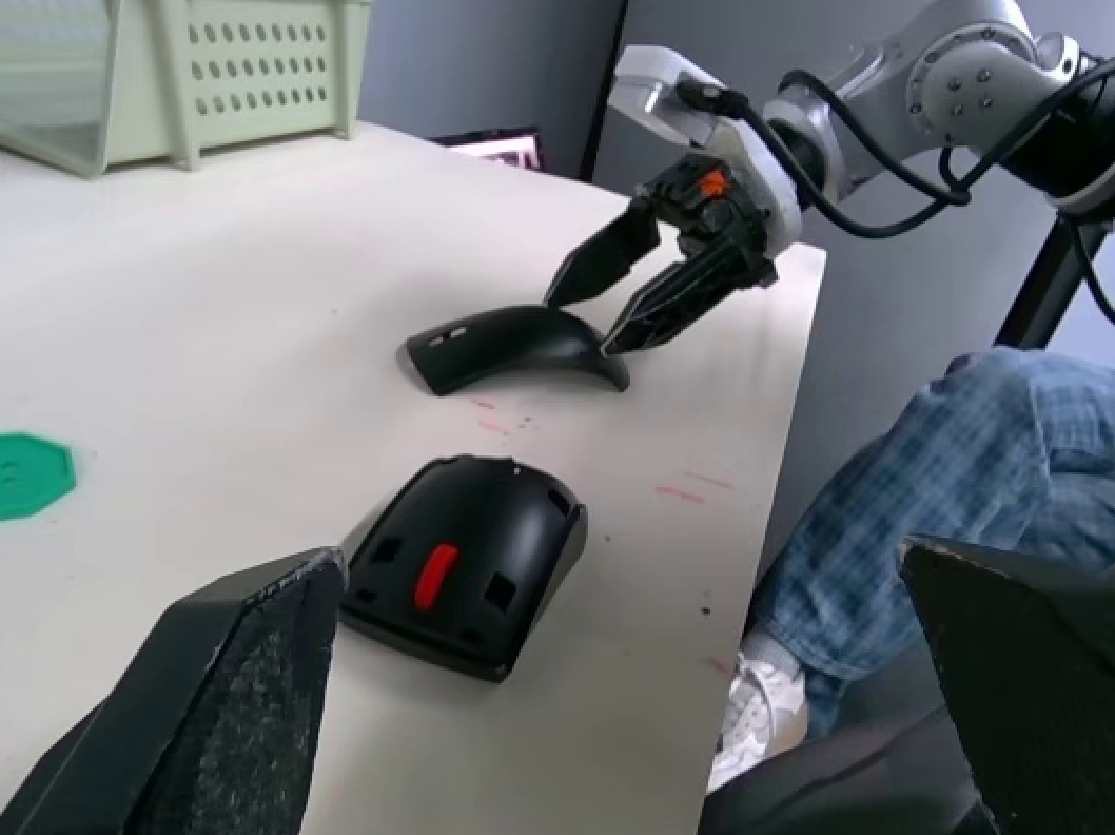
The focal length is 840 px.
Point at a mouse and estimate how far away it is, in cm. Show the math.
Position in the image: (458, 566)
Endpoints: (384, 511), (545, 608)
Size in pixels = sqrt((545 - 384)**2 + (608 - 511)**2) = 188 px
Real size ~ 5.7 cm
Depth = focal length * real size / size in pixels = 840 * 5.7 / 188 = 25.5 cm
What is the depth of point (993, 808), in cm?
8.4
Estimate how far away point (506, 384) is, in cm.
39.4
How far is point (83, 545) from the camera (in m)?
0.247
